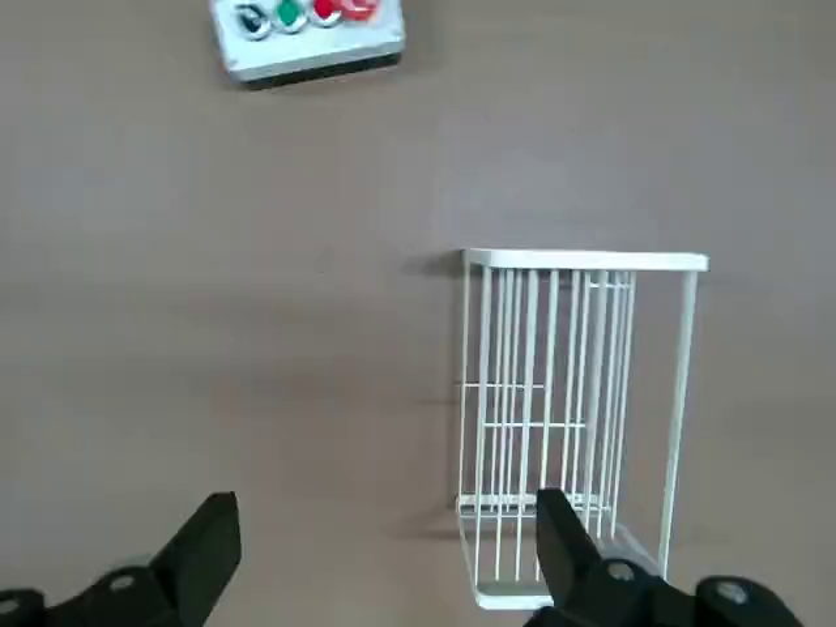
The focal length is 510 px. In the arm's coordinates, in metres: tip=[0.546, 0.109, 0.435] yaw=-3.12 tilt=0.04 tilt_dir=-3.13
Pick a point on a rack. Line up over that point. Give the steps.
Rack: pixel (584, 259)
Where the gripper would land: (399, 320)
Gap right in the image ≈ 0.146 m
Gap up in the image ≈ 0.069 m
Image right, in the arm's axes = (cos(yaw), sin(yaw)) = (cos(-3.12), sin(-3.12)) = (-1.000, -0.022)
Image up, in the arm's axes = (-sin(yaw), cos(yaw)) = (0.022, -1.000)
Move = gap right × image right + gap up × image up = 0.146 × (-1.000, -0.022) + 0.069 × (0.022, -1.000) = (-0.144, -0.072) m
Target = tip + move = (0.546, 0.109) + (-0.144, -0.072) = (0.402, 0.037) m
Distance to move = √((-0.144)² + (-0.072)²) = 0.161 m
Lined up before moving (within 0.02 m)? 0.161 ≥ 0.02, so no
